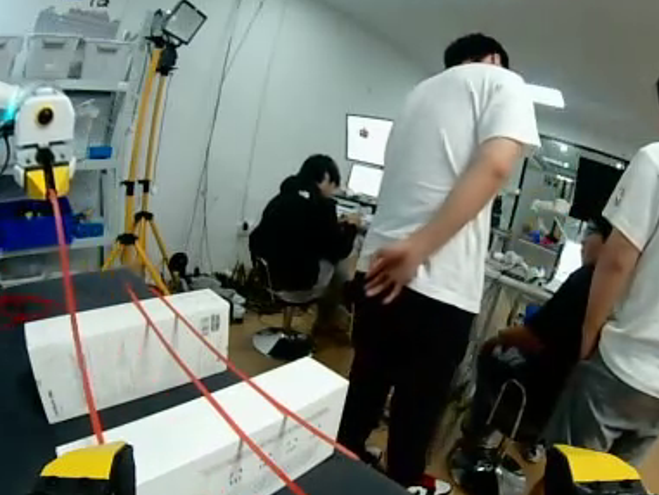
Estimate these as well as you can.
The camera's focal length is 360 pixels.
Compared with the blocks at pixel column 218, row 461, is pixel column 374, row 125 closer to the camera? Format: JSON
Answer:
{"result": false}
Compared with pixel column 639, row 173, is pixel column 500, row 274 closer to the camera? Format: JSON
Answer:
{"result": false}
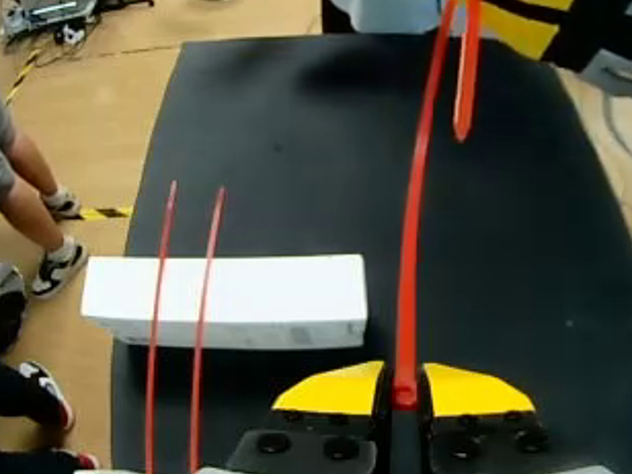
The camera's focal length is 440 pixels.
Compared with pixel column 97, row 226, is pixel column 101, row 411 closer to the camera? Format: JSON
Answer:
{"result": true}
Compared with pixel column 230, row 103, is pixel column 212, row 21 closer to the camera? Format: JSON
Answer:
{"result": false}
